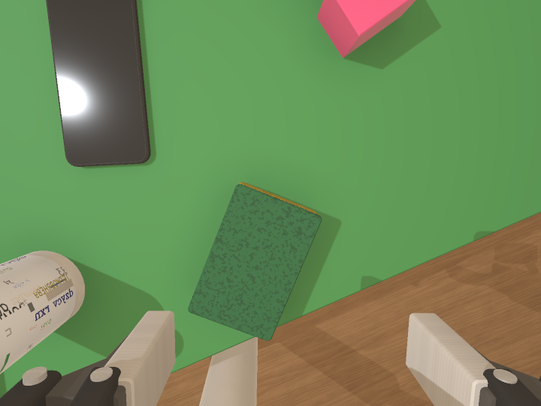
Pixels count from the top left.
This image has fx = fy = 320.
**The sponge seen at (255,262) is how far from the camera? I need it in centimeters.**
~25.4cm

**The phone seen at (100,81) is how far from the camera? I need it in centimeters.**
~26.1cm

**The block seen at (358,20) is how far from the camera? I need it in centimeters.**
~22.4cm

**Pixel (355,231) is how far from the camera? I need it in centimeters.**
~28.9cm

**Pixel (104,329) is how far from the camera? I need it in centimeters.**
~29.4cm

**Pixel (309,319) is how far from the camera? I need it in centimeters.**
~93.2cm

